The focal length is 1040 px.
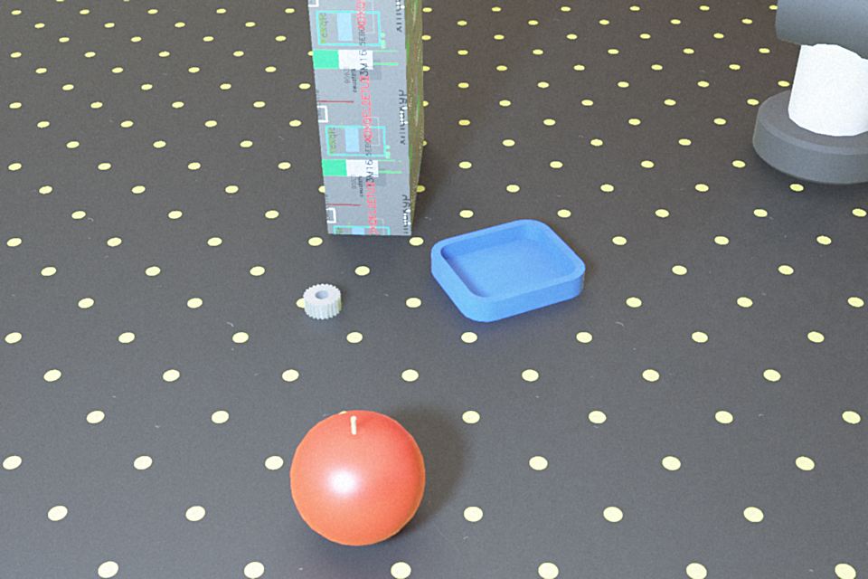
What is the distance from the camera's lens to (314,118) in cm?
97.9

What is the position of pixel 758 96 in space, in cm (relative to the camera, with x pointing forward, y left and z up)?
(100.6, -31.3, 18.6)

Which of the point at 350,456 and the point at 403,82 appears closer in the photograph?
the point at 350,456

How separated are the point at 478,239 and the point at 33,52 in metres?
0.60

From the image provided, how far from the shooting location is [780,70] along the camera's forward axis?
1052 mm

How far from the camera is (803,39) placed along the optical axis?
842mm

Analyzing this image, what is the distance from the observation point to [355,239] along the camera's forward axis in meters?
0.81

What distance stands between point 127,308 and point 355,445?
28.1 cm

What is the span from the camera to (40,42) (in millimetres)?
1129

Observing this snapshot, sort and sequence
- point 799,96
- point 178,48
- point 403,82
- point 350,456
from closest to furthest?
point 350,456, point 403,82, point 799,96, point 178,48

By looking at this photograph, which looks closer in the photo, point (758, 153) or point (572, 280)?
point (572, 280)

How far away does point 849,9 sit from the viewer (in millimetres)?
798

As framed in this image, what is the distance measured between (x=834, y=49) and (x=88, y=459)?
0.64 meters

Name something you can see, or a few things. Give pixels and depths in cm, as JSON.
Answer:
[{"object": "tray", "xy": [506, 270], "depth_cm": 77.4}]

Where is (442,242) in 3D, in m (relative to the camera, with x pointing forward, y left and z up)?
(0.780, -0.006, 0.035)

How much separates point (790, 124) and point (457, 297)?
0.35 m

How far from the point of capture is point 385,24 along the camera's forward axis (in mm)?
715

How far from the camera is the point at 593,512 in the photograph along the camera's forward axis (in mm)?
589
